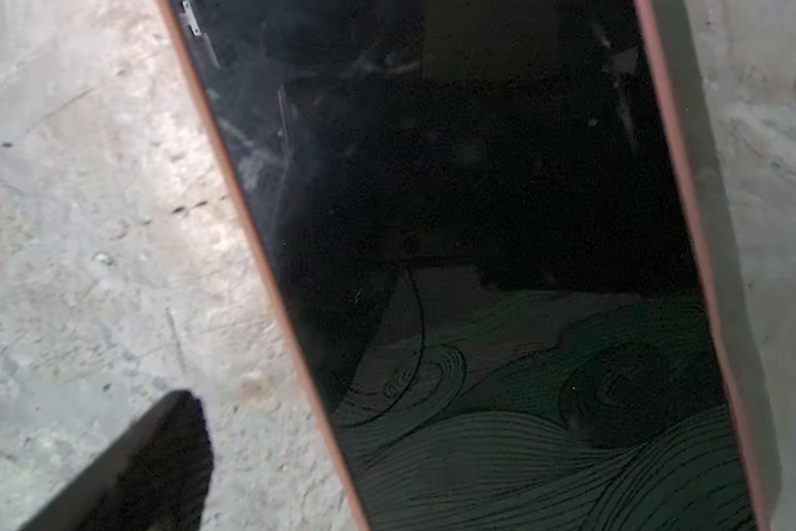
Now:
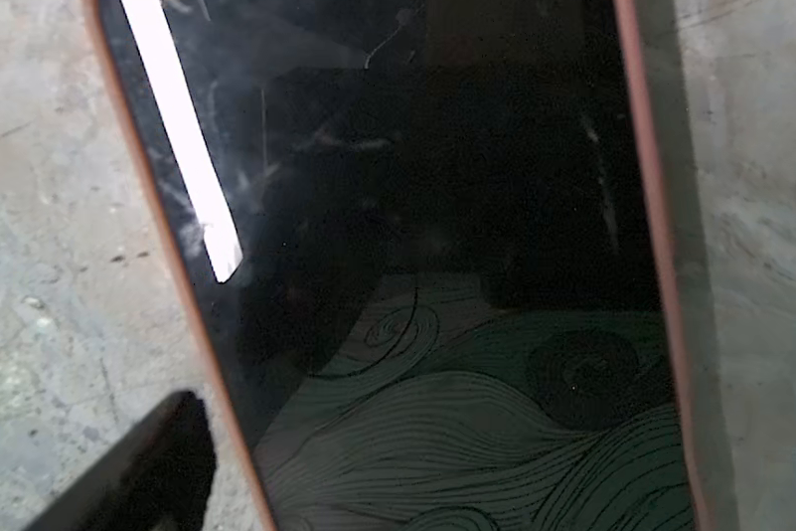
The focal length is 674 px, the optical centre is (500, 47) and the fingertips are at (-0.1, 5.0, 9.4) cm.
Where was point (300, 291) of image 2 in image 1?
[350, 215]
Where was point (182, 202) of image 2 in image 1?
[239, 137]
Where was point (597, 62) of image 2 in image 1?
out of view
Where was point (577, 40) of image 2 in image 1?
out of view
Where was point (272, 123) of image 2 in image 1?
[317, 56]
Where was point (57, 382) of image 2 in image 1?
[127, 335]
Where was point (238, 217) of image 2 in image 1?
[292, 146]
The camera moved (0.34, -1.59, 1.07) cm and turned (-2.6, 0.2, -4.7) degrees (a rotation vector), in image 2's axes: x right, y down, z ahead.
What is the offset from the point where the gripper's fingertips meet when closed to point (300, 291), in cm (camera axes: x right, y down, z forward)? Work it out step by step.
Match in image 1: (350, 215)
Lens distortion: small
Corrected for the turn = (350, 215) rotated by (2.6, -0.2, 4.7) degrees = (337, 170)
Disparity in y = 170 - 291 = -121 px
Pixels from centre = 170 - 47 = 123 px
Depth = (focal length * move down - pixels from centre * move ahead) / disparity = (674 * (-1.59) - 123 * 1.07) / (-121) = (-1071.66 - 131.61) / (-121) = -1203.27 / (-121) = 9.9 cm
Right of the camera: about -3.0 cm
Down from the camera: about 3.4 cm
From the fingertips = (right, down, depth) - fingertips = (-3.0, 3.4, 9.9) - (-0.1, 5.0, 9.4) = (-2.9, -1.6, 0.5) cm
Would the fingertips close on that exact spot? maybe
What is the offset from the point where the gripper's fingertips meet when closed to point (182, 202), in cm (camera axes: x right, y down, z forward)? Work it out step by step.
Match in image 1: (239, 137)
Lens distortion: small
Corrected for the turn = (239, 137) rotated by (2.6, -0.2, 4.7) degrees = (232, 85)
Disparity in y = 85 - 202 = -117 px
Pixels from centre = 85 - 47 = 38 px
Depth = (focal length * move down - pixels from centre * move ahead) / disparity = (674 * (-1.59) - 38 * 1.07) / (-117) = (-1071.66 - 40.66) / (-117) = -1112.32 / (-117) = 9.5 cm
Right of the camera = (x - centre x) * depth / focal length = (182 - 500) * 9.5 / 674 = -4.5 cm
Down from the camera = (y - centre y) * depth / focal length = (202 - 47) * 9.5 / 674 = 2.2 cm
From the fingertips = (right, down, depth) - fingertips = (-4.5, 2.2, 9.5) - (-0.1, 5.0, 9.4) = (-4.4, -2.8, 0.1) cm
Would the fingertips close on that exact spot? no
